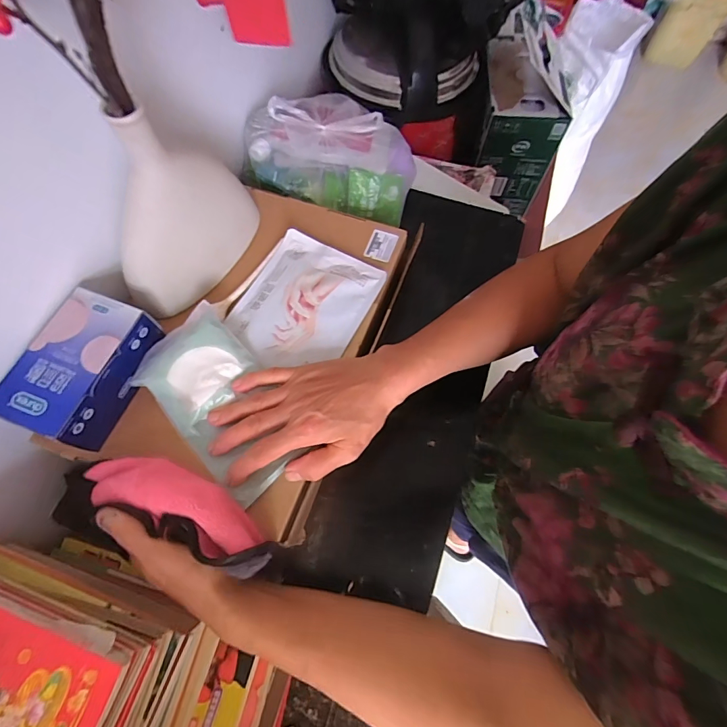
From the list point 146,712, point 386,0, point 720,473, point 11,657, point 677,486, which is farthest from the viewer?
point 386,0

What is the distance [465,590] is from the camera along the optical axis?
4.268ft

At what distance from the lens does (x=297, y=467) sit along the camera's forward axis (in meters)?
0.338

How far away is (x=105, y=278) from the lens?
0.383 m

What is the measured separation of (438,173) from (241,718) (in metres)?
0.719

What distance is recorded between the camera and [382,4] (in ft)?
1.846

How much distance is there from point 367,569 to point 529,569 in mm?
156

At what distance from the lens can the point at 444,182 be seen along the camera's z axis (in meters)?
0.607

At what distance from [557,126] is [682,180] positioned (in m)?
0.495

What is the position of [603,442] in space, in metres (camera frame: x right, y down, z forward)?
(0.147, 0.048, 0.240)

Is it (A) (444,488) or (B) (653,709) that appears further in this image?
(A) (444,488)

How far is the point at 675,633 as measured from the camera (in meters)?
0.189

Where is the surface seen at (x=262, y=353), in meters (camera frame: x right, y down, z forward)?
(-0.102, -0.010, 0.396)

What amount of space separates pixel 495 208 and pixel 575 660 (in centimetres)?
53.7

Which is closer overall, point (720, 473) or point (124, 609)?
point (720, 473)

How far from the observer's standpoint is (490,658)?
0.277 metres

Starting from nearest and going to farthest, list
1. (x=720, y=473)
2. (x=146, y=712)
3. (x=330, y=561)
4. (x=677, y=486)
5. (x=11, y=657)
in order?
(x=720, y=473), (x=677, y=486), (x=11, y=657), (x=146, y=712), (x=330, y=561)

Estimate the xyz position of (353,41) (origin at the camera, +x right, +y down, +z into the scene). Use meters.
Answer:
(-0.017, -0.527, 0.644)

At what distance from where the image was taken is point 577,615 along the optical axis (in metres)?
0.267

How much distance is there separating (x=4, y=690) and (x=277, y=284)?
1.188 ft

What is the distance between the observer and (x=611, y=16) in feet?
3.674

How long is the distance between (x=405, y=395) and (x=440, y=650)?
0.630 ft

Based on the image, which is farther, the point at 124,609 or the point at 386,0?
the point at 386,0
